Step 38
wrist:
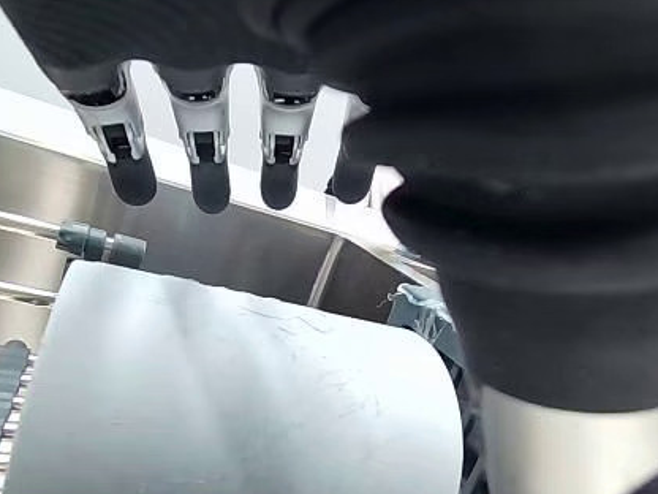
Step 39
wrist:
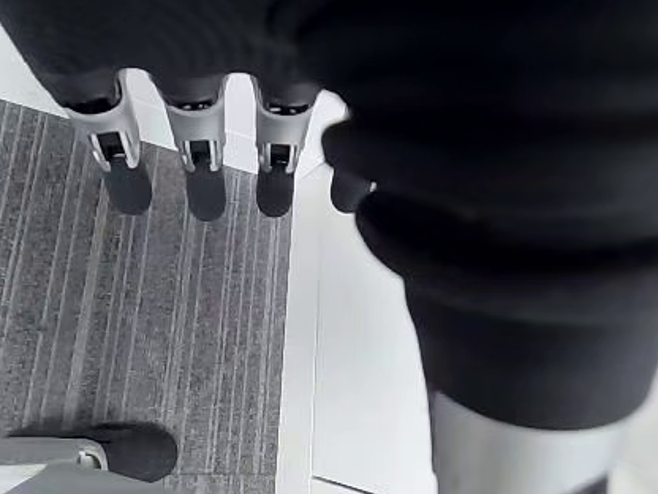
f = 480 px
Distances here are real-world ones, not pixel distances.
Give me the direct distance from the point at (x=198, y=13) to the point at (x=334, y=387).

roughly 55.5 cm

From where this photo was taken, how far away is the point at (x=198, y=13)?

roughly 6.2 cm

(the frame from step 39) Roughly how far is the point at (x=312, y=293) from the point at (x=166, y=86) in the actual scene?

roughly 52.9 cm

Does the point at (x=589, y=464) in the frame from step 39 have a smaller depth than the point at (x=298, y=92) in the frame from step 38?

yes

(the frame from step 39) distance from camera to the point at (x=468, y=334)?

roughly 6.5 cm

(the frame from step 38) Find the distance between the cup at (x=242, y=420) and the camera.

roughly 10.5 cm

